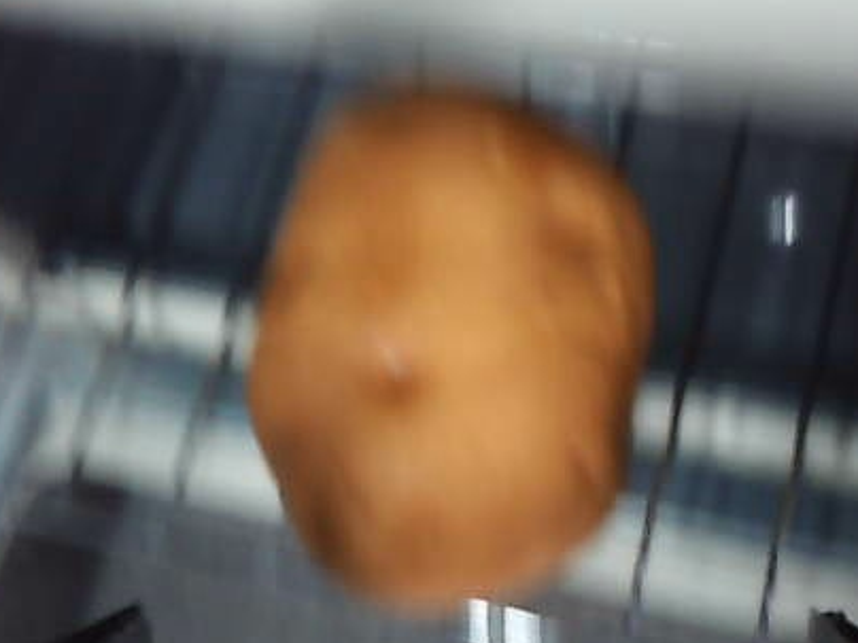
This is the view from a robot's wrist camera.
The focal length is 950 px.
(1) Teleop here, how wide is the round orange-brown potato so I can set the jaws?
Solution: approx. 6.0 cm
